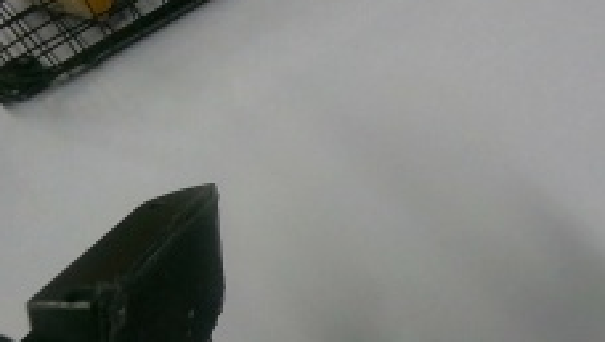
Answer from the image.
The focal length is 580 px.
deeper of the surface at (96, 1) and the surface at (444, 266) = the surface at (96, 1)
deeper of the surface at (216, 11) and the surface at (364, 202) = the surface at (216, 11)
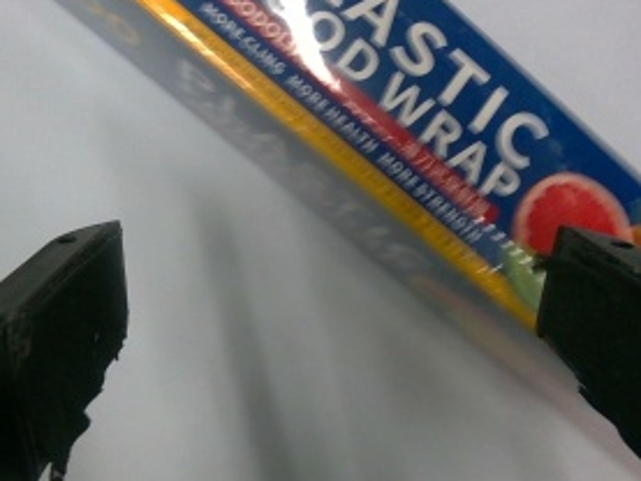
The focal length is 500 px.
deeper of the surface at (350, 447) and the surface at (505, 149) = the surface at (350, 447)
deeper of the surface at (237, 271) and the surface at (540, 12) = the surface at (540, 12)
